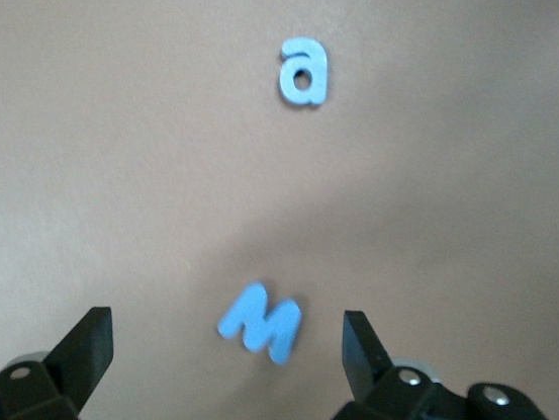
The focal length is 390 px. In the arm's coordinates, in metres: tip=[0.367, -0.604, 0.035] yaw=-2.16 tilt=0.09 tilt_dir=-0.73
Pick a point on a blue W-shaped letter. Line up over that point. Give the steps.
Blue W-shaped letter: pixel (275, 329)
Going straight down, the gripper lands at: (232, 303)
Offset right in the image: about 0.022 m
Offset up in the image: about -0.014 m
Image right, in the arm's axes = (cos(yaw), sin(yaw)) = (cos(-2.16), sin(-2.16)) = (-0.556, -0.831)
Image up, in the arm's axes = (-sin(yaw), cos(yaw)) = (0.831, -0.556)
Move = offset right * image right + offset up * image up = 0.022 * (-0.556, -0.831) + (-0.014) * (0.831, -0.556) = (-0.024, -0.010) m
Goal = tip + move = (0.367, -0.604) + (-0.024, -0.010) = (0.343, -0.614) m
Distance to move = sqrt((-0.024)^2 + (-0.010)^2) = 0.026 m
Lined up before the move (within 0.02 m)? 0.026 >= 0.02, so no
